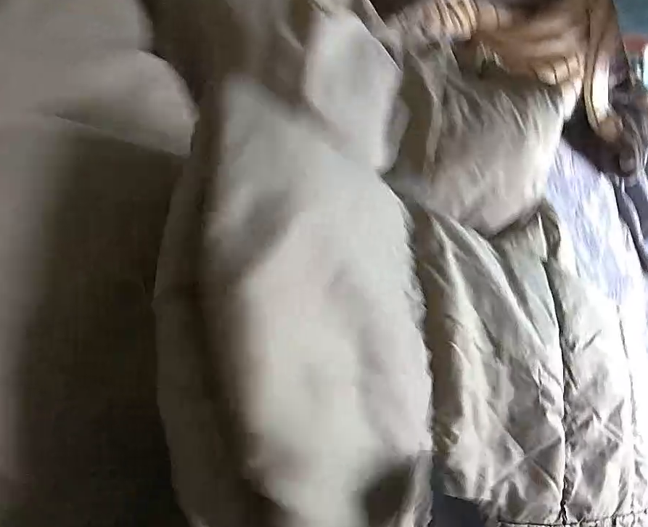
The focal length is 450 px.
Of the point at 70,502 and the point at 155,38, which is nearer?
the point at 70,502

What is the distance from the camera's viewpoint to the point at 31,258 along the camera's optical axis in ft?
0.275

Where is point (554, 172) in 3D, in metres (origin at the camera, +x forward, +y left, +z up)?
(0.374, -0.210, 0.093)

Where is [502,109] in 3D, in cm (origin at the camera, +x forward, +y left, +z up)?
(19.0, -8.1, 7.5)

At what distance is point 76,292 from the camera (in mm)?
88

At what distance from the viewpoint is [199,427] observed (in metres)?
0.069

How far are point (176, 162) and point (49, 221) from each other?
0.039 m

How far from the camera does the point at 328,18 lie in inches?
5.26

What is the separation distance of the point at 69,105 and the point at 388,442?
11.9 centimetres

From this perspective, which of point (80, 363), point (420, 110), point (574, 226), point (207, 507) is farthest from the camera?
point (574, 226)

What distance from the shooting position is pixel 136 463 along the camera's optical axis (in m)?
0.085

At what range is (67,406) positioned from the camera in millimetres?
79

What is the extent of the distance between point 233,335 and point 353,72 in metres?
0.112

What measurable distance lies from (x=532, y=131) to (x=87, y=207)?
0.193 metres

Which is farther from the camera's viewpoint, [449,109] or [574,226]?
[574,226]

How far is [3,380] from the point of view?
72 millimetres

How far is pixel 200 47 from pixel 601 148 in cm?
49.2

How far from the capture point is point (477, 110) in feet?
0.604

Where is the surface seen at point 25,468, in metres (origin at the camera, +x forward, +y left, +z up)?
(0.070, 0.062, -0.038)

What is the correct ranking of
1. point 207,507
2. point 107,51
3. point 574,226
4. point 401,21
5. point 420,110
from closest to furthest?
point 207,507, point 107,51, point 420,110, point 401,21, point 574,226

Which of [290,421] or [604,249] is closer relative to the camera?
[290,421]

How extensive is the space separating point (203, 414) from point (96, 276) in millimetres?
45

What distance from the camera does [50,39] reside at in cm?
10.2
